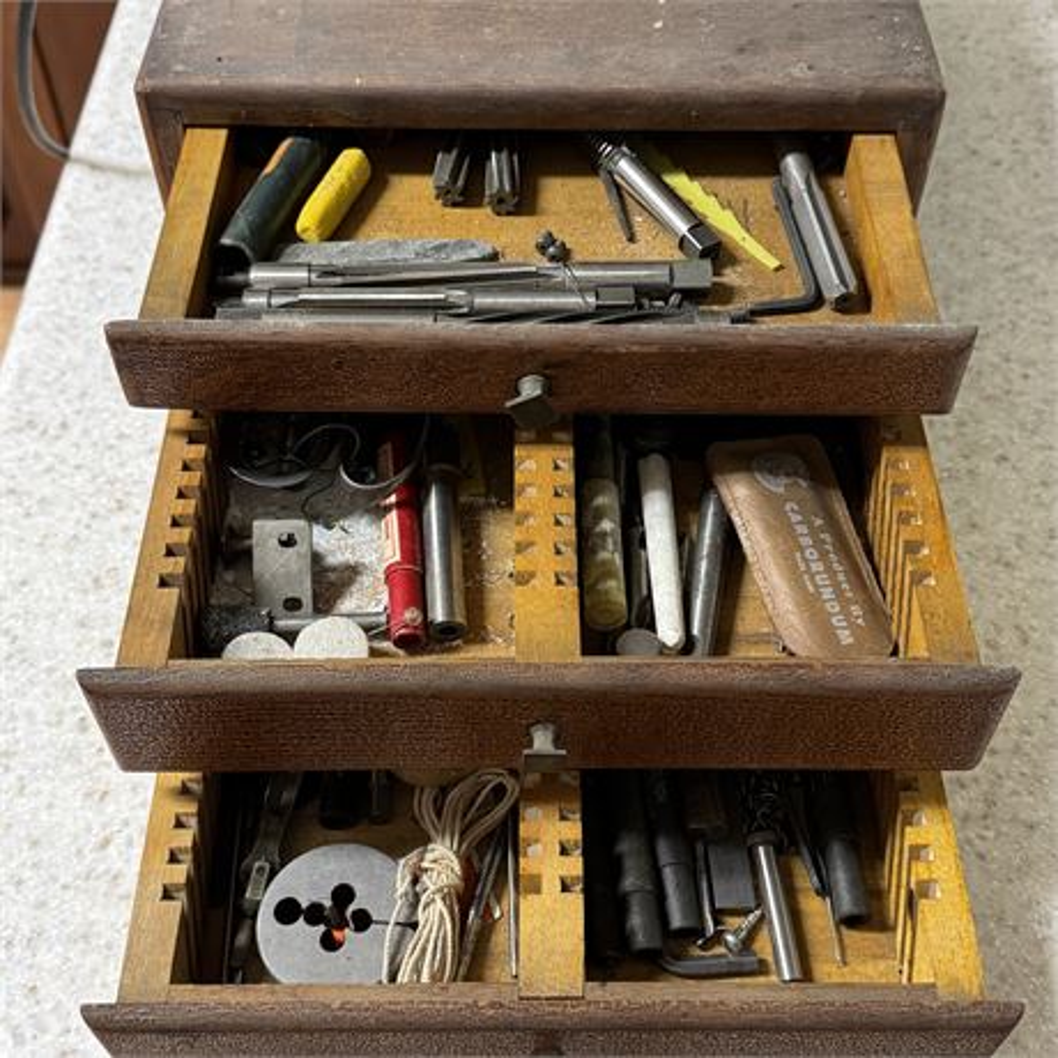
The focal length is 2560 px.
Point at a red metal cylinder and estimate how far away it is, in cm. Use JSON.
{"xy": [401, 548], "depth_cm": 78.6}
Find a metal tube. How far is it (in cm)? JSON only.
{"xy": [445, 539], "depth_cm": 79.0}
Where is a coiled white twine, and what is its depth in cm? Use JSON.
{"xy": [442, 872], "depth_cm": 75.5}
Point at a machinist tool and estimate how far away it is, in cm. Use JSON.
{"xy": [477, 274], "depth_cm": 80.9}
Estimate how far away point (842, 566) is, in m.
0.783
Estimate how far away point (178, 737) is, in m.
0.730
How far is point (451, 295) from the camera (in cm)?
79.2
